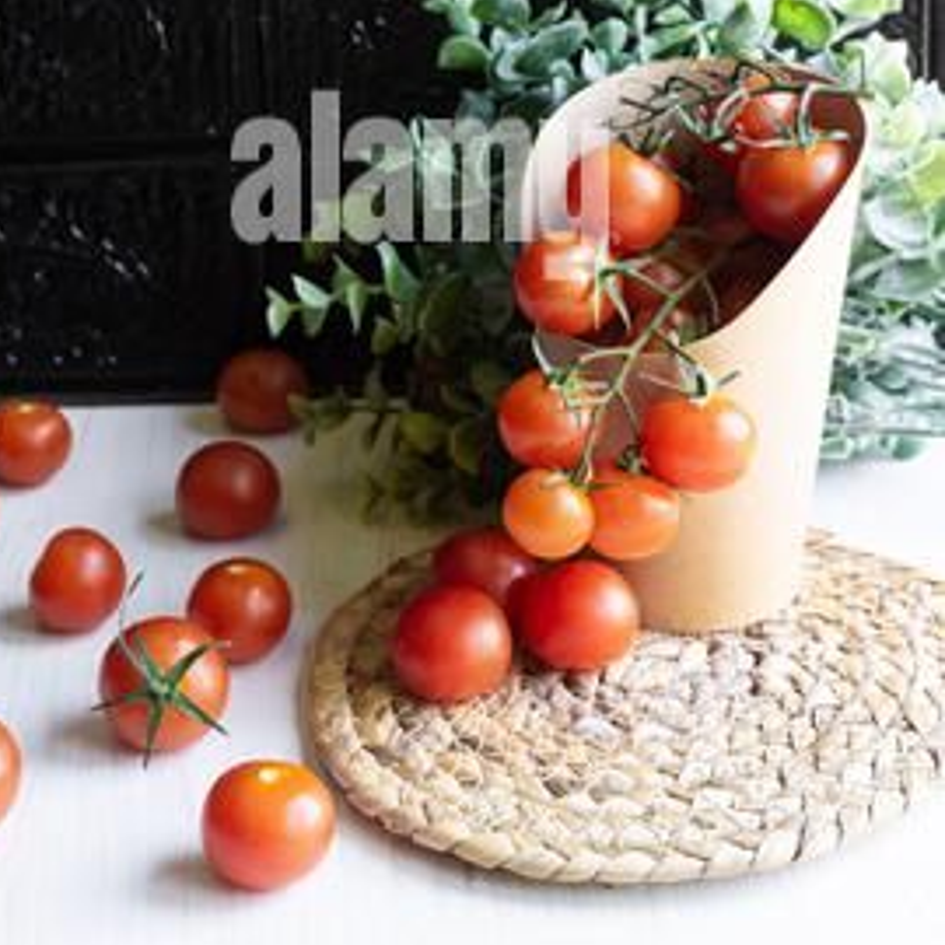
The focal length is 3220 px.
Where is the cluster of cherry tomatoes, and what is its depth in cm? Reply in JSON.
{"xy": [624, 320], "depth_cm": 80.4}
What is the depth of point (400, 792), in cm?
76.7
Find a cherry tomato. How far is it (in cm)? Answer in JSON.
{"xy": [159, 687], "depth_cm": 78.4}
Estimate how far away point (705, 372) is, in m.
0.787
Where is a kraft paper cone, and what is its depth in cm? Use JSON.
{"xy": [747, 348], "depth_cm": 79.8}
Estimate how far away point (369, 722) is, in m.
0.796
